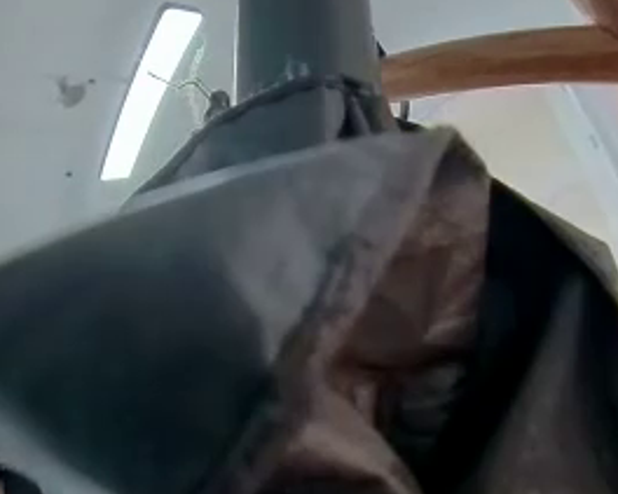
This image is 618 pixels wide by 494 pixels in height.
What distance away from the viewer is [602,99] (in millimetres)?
1459

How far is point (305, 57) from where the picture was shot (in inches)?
4.54

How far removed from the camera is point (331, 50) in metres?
0.12

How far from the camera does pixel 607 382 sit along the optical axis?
3.31 inches

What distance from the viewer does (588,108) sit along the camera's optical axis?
4.954 feet

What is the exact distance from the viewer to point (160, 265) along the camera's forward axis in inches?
2.65

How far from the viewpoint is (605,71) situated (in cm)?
8.3

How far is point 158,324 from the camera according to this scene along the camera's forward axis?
0.06 metres

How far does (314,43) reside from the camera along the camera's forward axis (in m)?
0.12

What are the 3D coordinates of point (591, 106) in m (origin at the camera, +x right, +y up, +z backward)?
(1.358, 0.794, -1.503)
